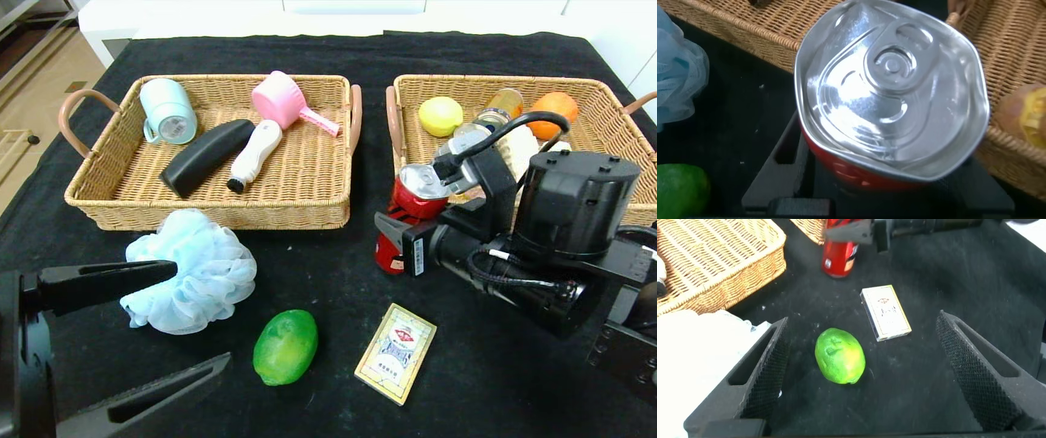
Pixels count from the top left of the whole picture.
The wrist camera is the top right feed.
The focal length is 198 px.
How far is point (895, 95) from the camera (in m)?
0.084
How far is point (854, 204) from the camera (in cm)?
17.7
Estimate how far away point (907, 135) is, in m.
0.080
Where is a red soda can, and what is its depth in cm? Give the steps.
Pixel: (891, 91)
Edges: (795, 97), (986, 92)
Apparent size = sqrt((986 - 795)^2 + (97 - 92)^2) = 191 px
Physical size: about 8.1 cm
Distance from the camera = focal length * physical size / apparent size = 198 * 8.1 / 191 = 8.4 cm
